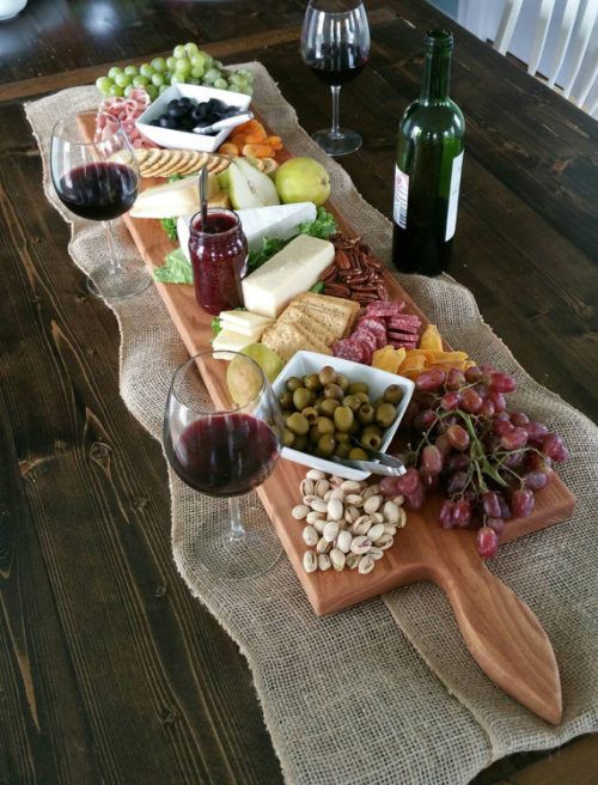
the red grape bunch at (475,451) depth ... 43.2 in.
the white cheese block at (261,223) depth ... 54.0 in.
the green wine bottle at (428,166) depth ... 51.2 in.
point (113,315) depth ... 54.6 in.
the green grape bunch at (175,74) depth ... 63.8 in.
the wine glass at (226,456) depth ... 39.6 in.
